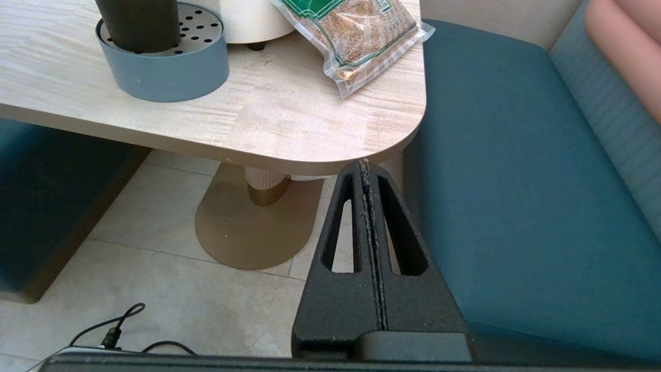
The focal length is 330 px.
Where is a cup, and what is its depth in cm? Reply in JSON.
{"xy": [137, 24], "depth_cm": 28.3}
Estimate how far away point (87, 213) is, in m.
0.907
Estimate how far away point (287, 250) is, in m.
0.978
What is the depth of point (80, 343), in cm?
79.9
